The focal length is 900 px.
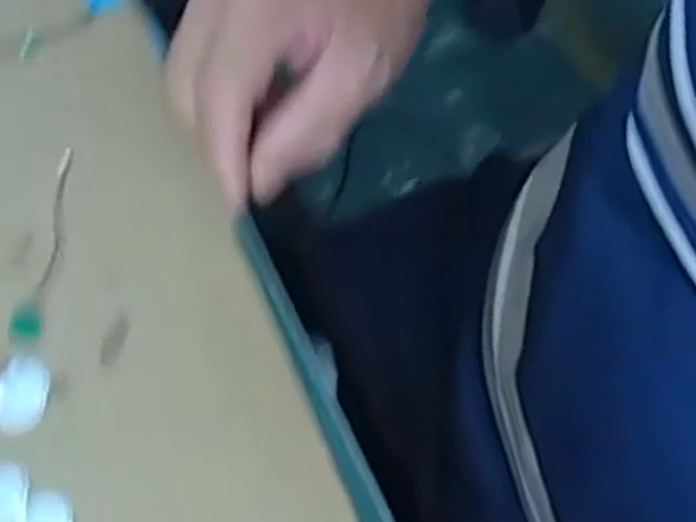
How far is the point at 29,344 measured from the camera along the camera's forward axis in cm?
42.1

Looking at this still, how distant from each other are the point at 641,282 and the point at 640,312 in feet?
0.042

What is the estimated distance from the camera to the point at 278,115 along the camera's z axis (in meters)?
0.335

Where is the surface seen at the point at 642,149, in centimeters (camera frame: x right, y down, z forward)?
(11.7, -4.4, 35.4)

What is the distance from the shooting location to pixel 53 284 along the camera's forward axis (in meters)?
0.429

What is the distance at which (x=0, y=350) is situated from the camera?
0.422m

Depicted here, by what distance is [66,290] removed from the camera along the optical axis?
0.427 meters

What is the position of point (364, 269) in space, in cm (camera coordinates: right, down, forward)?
(1.2, 0.5, 61.1)

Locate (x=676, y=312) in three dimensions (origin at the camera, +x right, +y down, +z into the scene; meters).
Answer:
(0.130, 0.020, 0.357)

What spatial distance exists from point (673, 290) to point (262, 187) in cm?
16.7

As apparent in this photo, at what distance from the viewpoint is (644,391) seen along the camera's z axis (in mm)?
373

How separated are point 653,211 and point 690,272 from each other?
2.9 cm

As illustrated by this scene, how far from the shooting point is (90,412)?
41.0 centimetres

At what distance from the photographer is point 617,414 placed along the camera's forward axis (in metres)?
0.383

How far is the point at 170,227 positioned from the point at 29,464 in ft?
0.400

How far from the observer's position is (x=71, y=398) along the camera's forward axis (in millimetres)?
413

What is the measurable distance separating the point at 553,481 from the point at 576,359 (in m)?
0.057
